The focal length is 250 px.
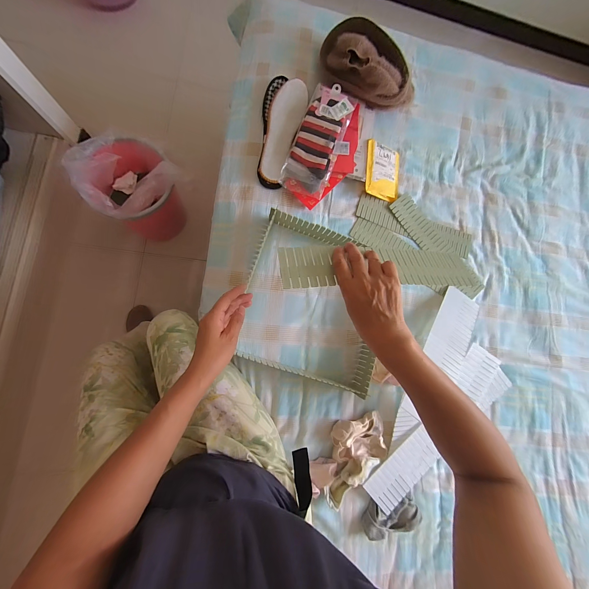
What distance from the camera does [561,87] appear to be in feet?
2.31

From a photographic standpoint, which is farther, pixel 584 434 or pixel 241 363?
pixel 584 434

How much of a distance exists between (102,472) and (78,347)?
99.7cm

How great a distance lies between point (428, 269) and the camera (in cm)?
63.2

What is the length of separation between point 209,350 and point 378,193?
1.745 ft

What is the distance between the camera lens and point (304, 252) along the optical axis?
36.2 centimetres

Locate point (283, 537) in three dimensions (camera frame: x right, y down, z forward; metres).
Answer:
(-0.011, 0.250, 0.257)

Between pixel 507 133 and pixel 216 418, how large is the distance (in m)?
1.01

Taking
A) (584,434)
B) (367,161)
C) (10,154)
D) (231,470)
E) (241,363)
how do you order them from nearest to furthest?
1. (231,470)
2. (241,363)
3. (367,161)
4. (584,434)
5. (10,154)

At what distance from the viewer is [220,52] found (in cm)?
110.7

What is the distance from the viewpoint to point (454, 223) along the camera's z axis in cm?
65.5

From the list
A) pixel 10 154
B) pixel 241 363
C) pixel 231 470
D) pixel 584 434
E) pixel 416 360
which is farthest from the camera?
pixel 10 154

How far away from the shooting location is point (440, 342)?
53.9 cm

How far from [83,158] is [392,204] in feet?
2.81

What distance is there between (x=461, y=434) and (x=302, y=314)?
13.57 inches

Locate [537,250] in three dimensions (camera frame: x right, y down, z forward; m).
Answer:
(0.659, -0.119, 0.675)

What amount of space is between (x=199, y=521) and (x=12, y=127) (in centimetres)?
123.7

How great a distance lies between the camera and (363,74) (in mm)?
539

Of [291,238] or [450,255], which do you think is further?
[450,255]

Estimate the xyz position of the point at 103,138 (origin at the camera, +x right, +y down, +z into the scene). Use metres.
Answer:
(-0.559, -0.457, 0.730)

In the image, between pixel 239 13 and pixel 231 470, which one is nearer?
pixel 231 470

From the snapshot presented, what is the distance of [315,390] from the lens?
1.810 ft

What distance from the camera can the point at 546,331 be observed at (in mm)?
660
